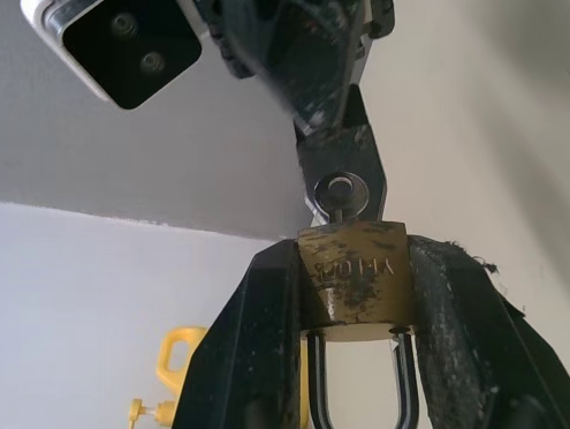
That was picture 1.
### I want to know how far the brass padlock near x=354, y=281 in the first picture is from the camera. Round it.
The depth at the brass padlock near x=354, y=281 in the first picture is 0.09 m.

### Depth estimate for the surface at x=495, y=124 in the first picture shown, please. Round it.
The surface at x=495, y=124 in the first picture shown has a depth from the camera of 0.27 m.

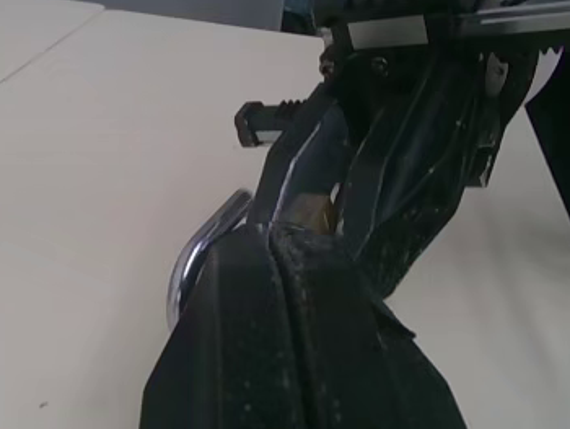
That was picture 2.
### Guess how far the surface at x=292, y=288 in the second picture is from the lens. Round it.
The distance from the camera to the surface at x=292, y=288 in the second picture is 0.07 m.

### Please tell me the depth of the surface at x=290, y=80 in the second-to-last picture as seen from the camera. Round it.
From where the picture was taken, the surface at x=290, y=80 in the second-to-last picture is about 0.09 m away.

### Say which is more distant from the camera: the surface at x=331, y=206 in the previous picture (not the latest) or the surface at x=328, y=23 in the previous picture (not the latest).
Comparing the surface at x=331, y=206 in the previous picture (not the latest) with the surface at x=328, y=23 in the previous picture (not the latest), the object at greater depth is the surface at x=331, y=206 in the previous picture (not the latest).

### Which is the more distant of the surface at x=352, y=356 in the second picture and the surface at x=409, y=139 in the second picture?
Comparing how far the surface at x=352, y=356 in the second picture and the surface at x=409, y=139 in the second picture are from the camera, the farther is the surface at x=409, y=139 in the second picture.

